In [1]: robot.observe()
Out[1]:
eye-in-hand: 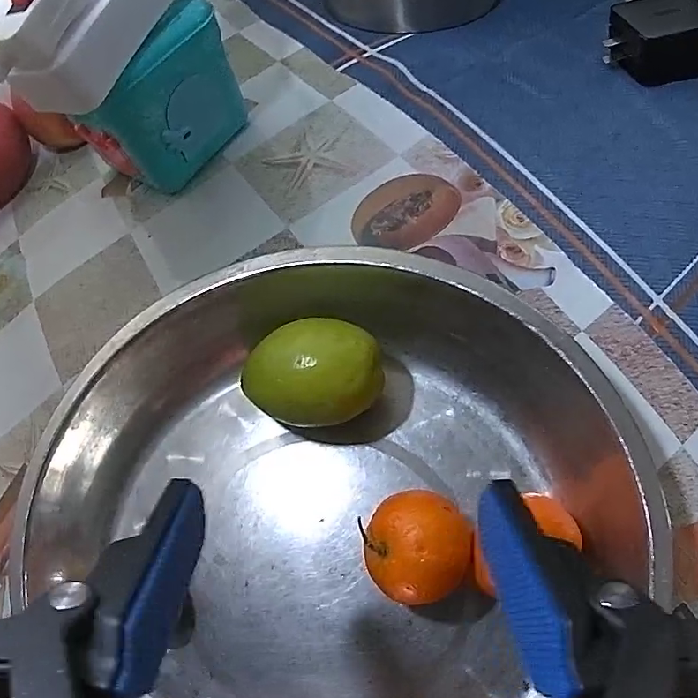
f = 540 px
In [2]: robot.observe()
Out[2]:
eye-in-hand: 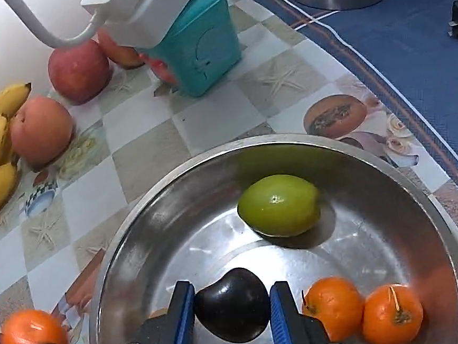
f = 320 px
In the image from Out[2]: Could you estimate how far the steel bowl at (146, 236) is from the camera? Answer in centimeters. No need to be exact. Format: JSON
{"estimate_cm": 22}

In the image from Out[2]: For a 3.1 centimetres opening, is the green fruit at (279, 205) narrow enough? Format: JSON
{"estimate": false}

